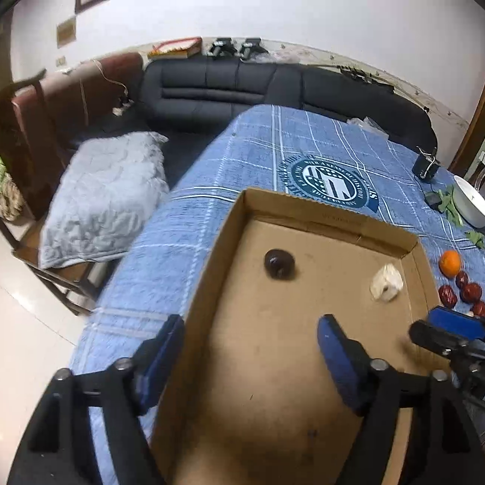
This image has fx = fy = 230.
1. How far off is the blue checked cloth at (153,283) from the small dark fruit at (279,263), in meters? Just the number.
0.10
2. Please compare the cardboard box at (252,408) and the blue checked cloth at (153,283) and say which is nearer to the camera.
cardboard box
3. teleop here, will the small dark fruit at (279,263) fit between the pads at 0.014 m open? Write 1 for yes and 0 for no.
0
